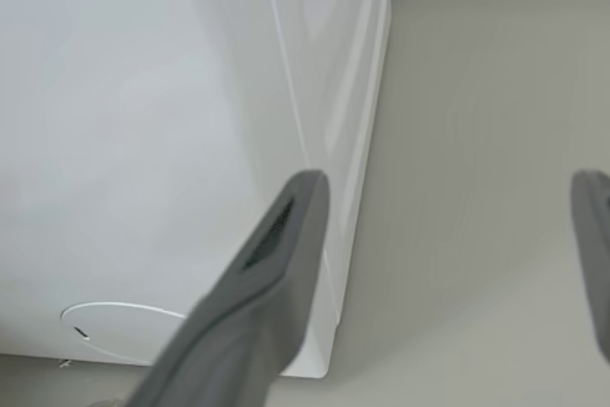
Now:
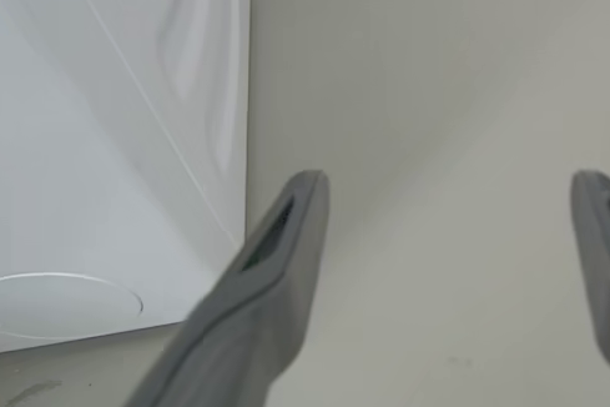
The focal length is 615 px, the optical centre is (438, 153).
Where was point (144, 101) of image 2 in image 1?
[301, 156]
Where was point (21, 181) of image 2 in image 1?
[164, 222]
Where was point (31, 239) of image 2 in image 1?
[152, 273]
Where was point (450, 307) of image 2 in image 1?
out of view
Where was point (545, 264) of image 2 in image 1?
out of view
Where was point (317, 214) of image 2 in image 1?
on the gripper
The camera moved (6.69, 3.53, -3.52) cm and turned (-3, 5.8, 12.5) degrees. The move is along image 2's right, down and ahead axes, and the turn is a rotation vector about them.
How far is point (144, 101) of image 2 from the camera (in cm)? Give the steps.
Match in image 1: (301, 156)
Lens distortion: small
Corrected for the turn = (301, 156) rotated by (3, -5.8, -12.5) degrees = (235, 161)
Shift in x = 235 − 144 = 91 px
Pixels from centre = 235 − 438 = -203 px
Depth = (focal length × move right − pixels from centre × move ahead) / shift = (615 × 6.69 − (-203) × (-3.52)) / 91 = (4114.35 − 714.56) / 91 = 3399.79 / 91 = 37.4 cm
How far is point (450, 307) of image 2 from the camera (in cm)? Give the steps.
Match in image 1: out of view, so can't triangulate
Depth by eye ≈ 51.5 cm
